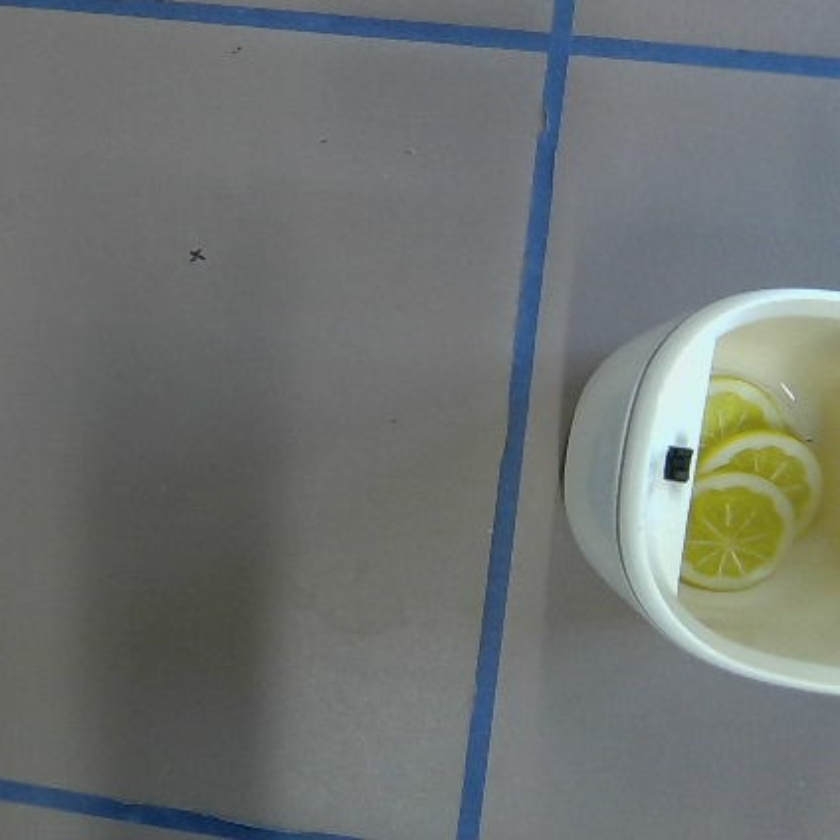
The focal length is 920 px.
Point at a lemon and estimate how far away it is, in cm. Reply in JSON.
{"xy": [739, 533], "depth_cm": 42.4}
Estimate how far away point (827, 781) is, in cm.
42.6
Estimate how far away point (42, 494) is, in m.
0.46
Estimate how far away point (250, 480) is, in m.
0.45
